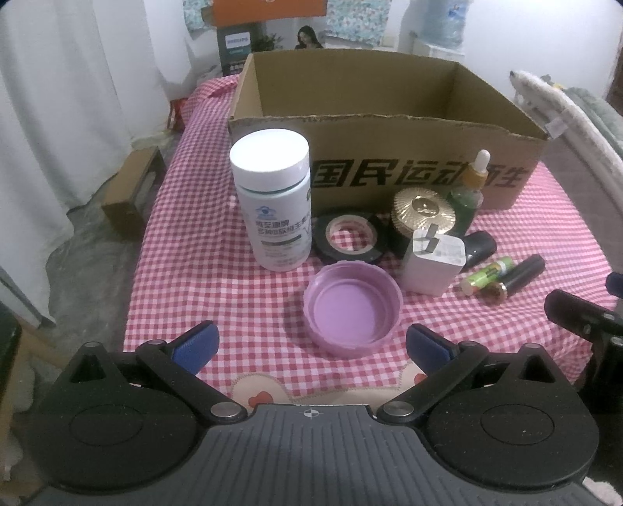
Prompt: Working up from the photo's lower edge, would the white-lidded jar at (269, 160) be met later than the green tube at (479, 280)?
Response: yes

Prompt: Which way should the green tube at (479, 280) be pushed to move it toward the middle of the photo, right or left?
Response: left

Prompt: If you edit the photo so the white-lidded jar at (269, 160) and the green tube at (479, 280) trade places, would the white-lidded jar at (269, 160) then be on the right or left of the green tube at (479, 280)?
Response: right

